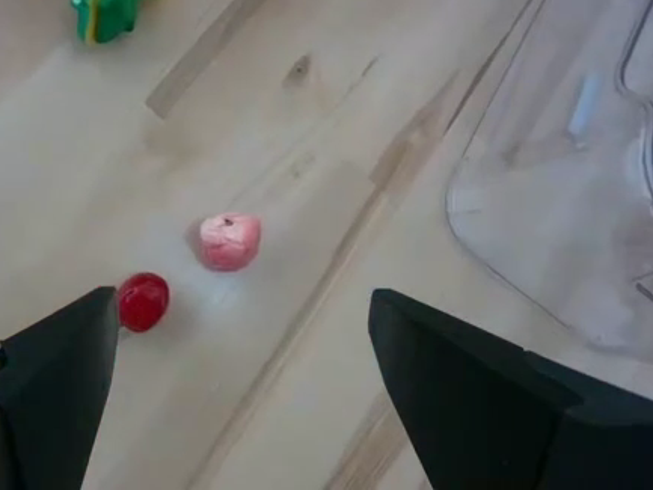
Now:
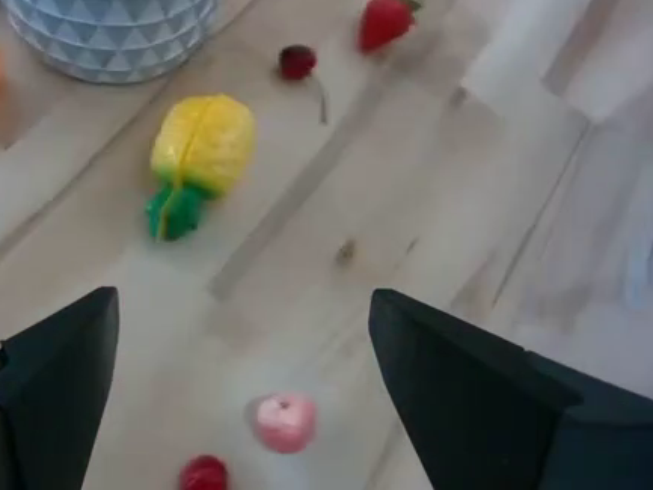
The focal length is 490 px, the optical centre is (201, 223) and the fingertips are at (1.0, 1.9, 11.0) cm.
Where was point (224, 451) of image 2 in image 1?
[163, 268]
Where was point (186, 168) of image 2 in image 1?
out of view
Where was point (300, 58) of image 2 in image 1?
out of view
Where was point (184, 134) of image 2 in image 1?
out of view
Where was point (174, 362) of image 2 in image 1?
[109, 180]
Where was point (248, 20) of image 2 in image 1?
out of view
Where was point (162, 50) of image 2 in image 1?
out of view
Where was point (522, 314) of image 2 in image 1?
[474, 139]
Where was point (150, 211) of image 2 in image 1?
[77, 5]
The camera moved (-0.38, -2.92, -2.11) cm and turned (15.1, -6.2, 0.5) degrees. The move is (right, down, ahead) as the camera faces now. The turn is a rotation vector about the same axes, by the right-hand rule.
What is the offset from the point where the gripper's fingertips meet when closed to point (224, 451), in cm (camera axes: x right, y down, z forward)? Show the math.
Match in image 1: (163, 268)
Lens distortion: small
With the camera's turn undone = (163, 268) rotated by (-15.1, 6.2, -0.5) degrees = (217, 405)
Disparity in y = 405 - 451 = -46 px
Pixels from centre = 405 - 223 = 182 px
Depth = (focal length * move down - pixels from centre * move ahead) / disparity = (490 * (-2.92) - 182 * (-2.11)) / (-46) = (-1430.8 - (-384.02)) / (-46) = -1046.78 / (-46) = 22.8 cm
Right of the camera = (x - centre x) * depth / focal length = (224 - 201) * 22.8 / 490 = 1.1 cm
Down from the camera = (y - centre y) * depth / focal length = (451 - 223) * 22.8 / 490 = 10.6 cm
From the fingertips = (right, down, depth) - fingertips = (1.1, 10.6, 22.8) - (1.0, 1.9, 11.0) = (0.1, 8.7, 11.8) cm
Between the fingers? no
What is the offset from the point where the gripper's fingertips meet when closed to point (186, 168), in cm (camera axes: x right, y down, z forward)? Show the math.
Match in image 1: out of view, so can't triangulate
Depth by eye ≈ 23.8 cm
Right of the camera = (x - centre x) * depth / focal length = (186 - 201) * 23.8 / 490 = -0.7 cm
Down from the camera = (y - centre y) * depth / focal length = (168 - 223) * 23.8 / 490 = -2.7 cm
From the fingertips = (right, down, depth) - fingertips = (-0.7, -2.7, 23.8) - (1.0, 1.9, 11.0) = (-1.7, -4.6, 12.8) cm
Between the fingers? no
